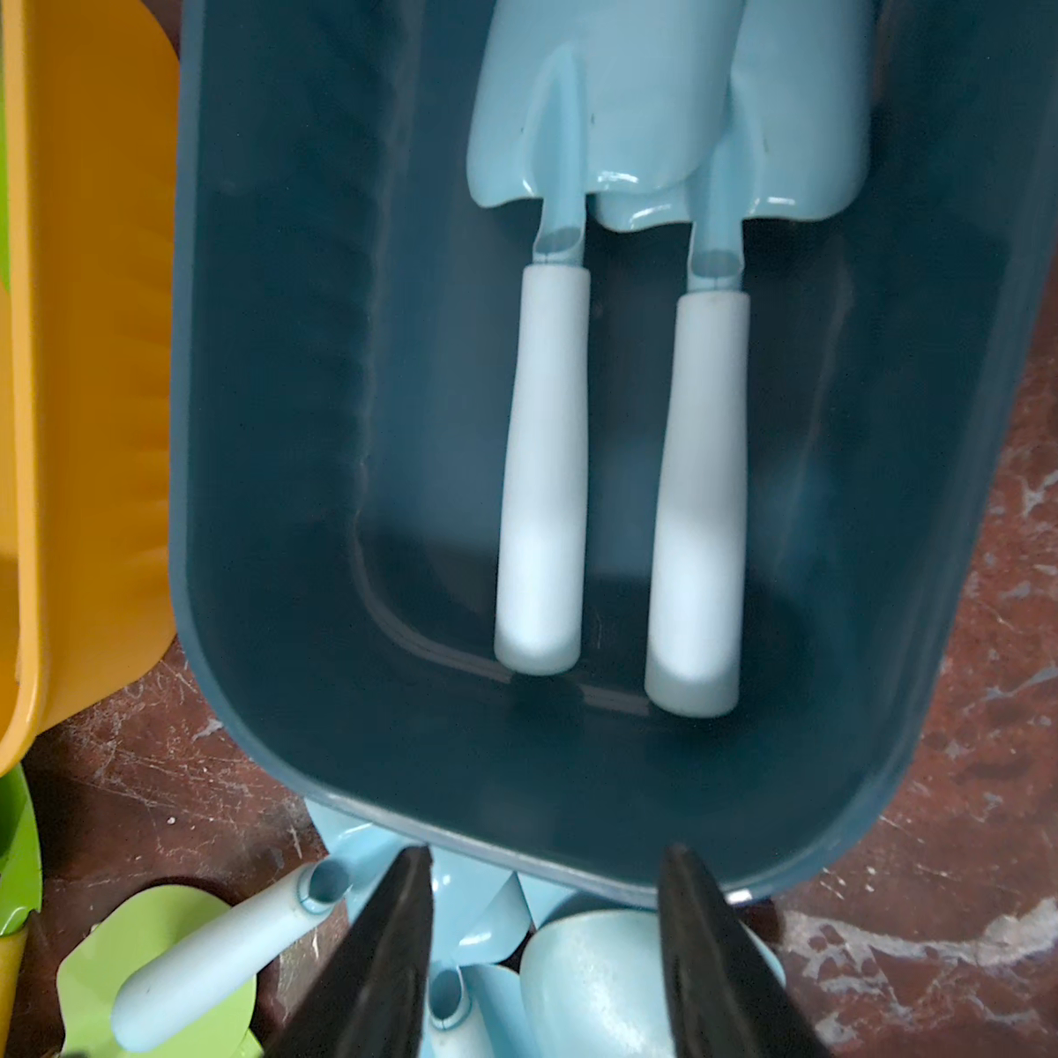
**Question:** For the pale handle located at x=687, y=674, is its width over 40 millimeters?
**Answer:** no

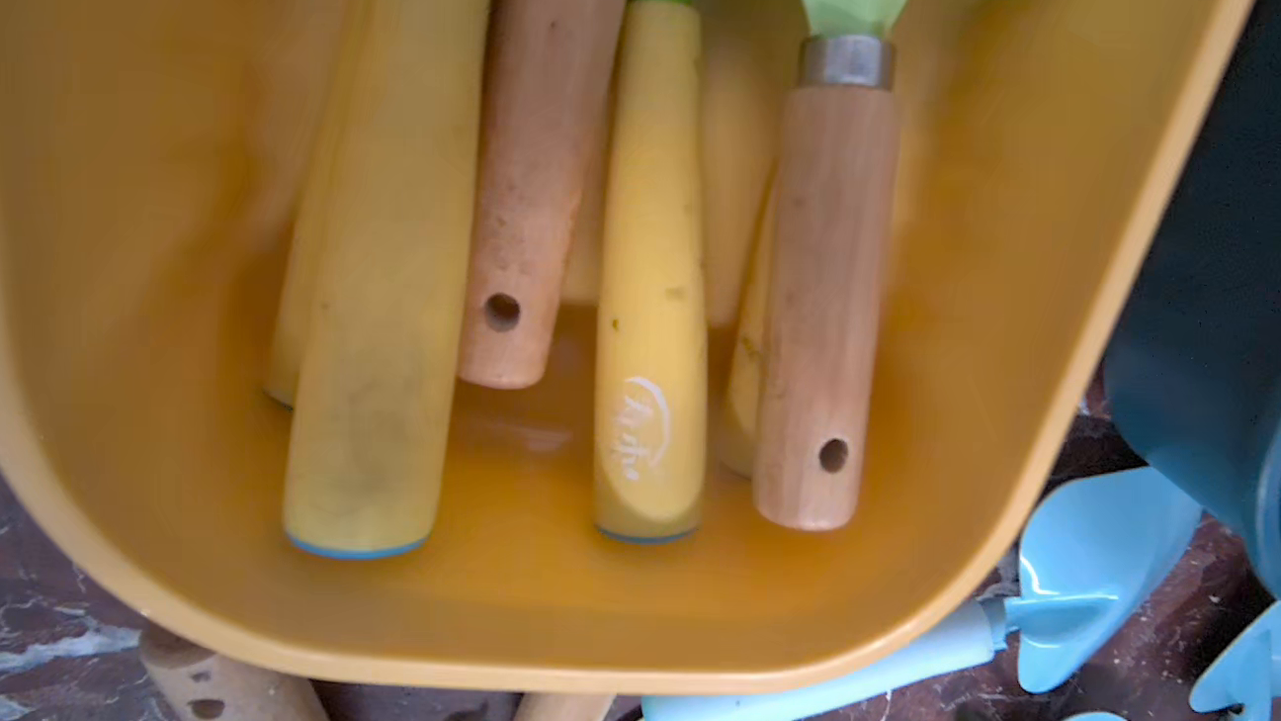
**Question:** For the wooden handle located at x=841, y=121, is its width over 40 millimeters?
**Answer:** no

